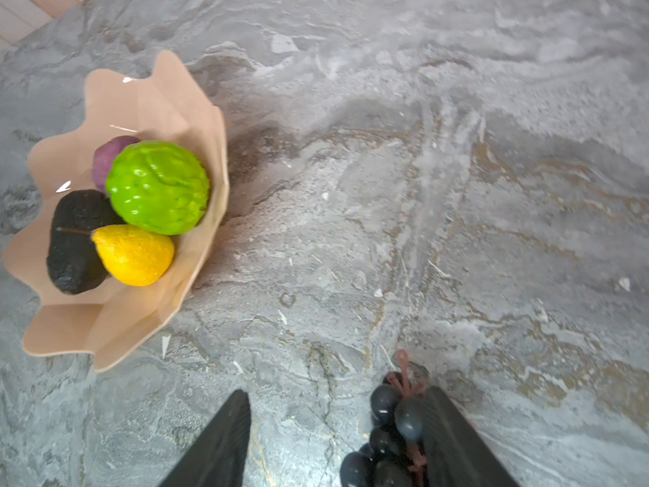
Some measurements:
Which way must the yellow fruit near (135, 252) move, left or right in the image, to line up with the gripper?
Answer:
right
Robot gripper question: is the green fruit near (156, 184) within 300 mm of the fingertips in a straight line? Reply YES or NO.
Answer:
YES
